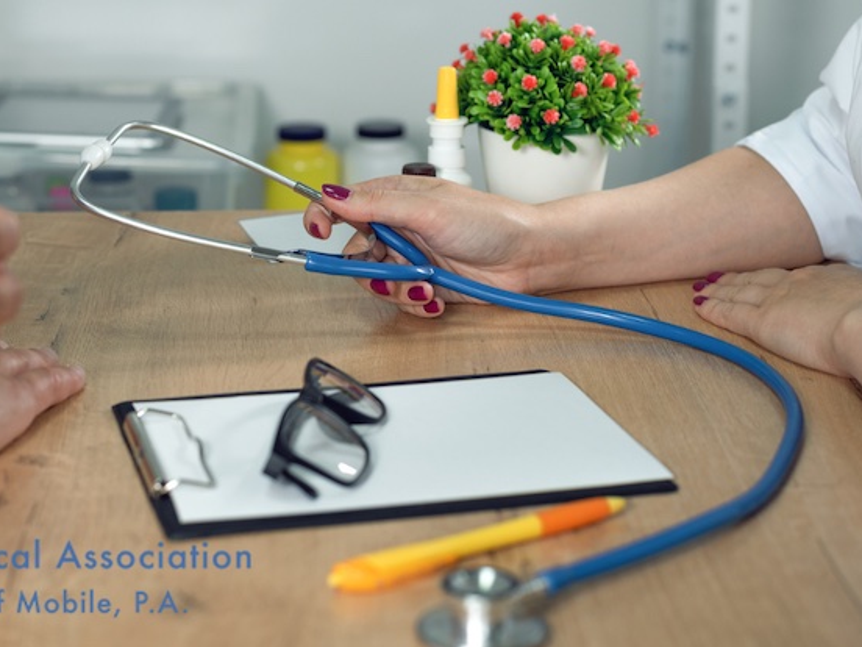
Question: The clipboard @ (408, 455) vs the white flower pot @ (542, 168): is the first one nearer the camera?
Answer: yep

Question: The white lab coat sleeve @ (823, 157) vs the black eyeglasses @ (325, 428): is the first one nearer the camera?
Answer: nope

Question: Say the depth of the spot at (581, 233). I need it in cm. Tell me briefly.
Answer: The camera is separated from the spot at (581, 233) by 142.4 centimeters.

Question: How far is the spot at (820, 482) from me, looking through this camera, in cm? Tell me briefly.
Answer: The spot at (820, 482) is at a depth of 109.0 centimeters.

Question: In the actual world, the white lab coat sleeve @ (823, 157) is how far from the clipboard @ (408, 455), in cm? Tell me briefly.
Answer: The white lab coat sleeve @ (823, 157) and the clipboard @ (408, 455) sit about 48.8 centimeters from each other.

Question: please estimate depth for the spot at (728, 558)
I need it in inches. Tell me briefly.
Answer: The range from the camera to the spot at (728, 558) is 39.8 inches.

